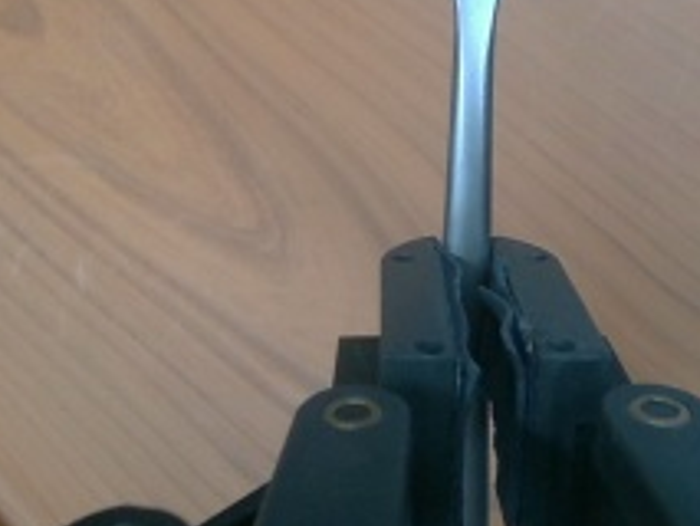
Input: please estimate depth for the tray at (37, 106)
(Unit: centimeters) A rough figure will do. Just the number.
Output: 23
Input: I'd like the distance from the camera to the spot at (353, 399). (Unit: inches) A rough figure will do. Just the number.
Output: 3
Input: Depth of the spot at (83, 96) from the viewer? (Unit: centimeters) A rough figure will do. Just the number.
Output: 22
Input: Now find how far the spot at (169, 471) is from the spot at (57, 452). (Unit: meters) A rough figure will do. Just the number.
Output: 0.04
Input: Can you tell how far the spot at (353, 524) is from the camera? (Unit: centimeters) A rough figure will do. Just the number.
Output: 6
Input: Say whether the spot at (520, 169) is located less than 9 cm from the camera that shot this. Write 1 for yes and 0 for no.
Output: 0
